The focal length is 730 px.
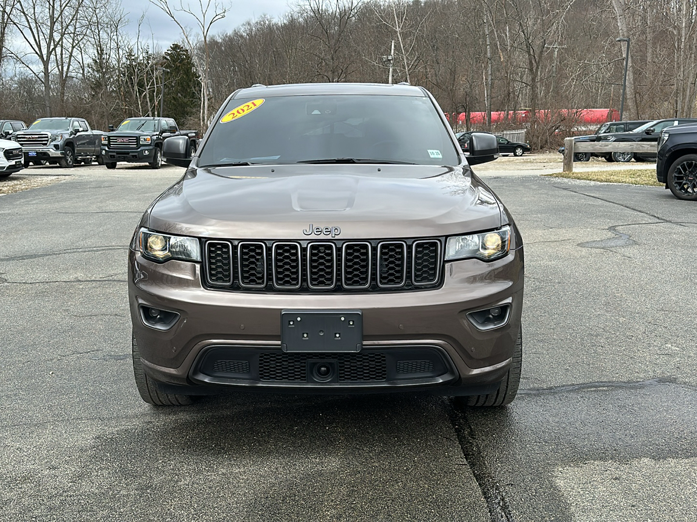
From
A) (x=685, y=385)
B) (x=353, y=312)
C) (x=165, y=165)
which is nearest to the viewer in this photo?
(x=353, y=312)

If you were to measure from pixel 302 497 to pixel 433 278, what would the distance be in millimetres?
998

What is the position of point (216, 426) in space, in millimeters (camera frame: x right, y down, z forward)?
(-624, 782, 3412)

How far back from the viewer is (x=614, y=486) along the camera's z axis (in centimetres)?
287

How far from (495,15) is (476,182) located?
55648mm

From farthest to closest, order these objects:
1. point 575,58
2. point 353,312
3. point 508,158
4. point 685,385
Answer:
1. point 575,58
2. point 508,158
3. point 685,385
4. point 353,312

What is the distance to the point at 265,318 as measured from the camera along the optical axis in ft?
9.23

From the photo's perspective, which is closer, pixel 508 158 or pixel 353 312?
pixel 353 312

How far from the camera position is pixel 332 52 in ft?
164

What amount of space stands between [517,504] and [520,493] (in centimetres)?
9

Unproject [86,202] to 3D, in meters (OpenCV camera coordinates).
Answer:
(-5.11, -1.14, 14.00)

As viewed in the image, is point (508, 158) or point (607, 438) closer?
point (607, 438)

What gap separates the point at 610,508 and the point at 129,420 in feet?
7.12

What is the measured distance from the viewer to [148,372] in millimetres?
3128

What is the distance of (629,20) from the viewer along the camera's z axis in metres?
51.1

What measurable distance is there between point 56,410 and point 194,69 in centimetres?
7892

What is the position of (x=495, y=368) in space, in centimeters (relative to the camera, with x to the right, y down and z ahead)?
(61, 45, 305)

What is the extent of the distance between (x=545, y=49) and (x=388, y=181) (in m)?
45.9

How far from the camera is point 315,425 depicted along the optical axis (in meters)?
3.43

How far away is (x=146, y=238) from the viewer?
3.15 meters

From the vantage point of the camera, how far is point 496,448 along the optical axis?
3195 mm

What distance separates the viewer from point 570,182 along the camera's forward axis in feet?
58.0
